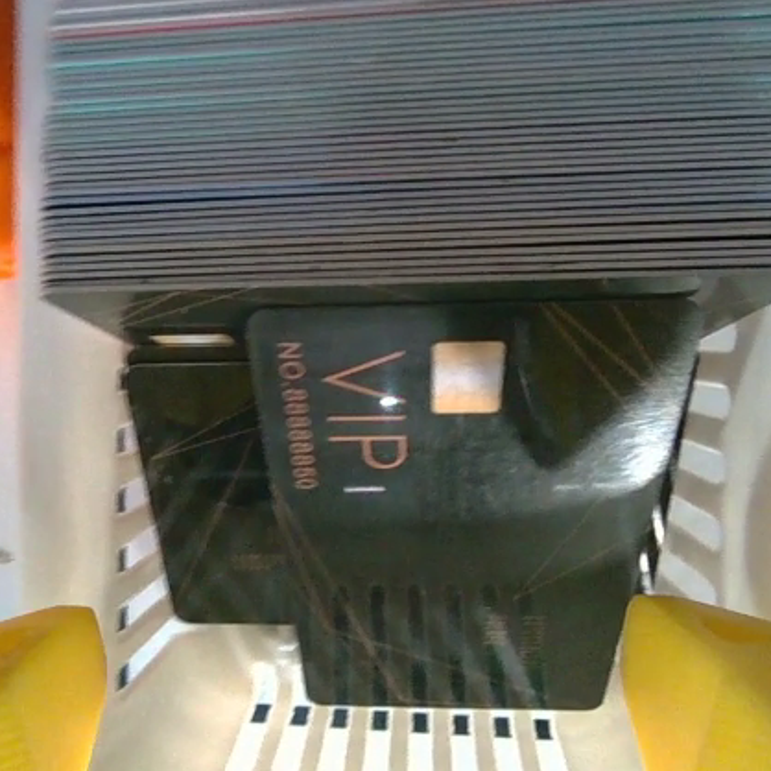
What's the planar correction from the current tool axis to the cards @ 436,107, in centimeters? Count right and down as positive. +0.8, -6.3
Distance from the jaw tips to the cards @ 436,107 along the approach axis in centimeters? 1.2
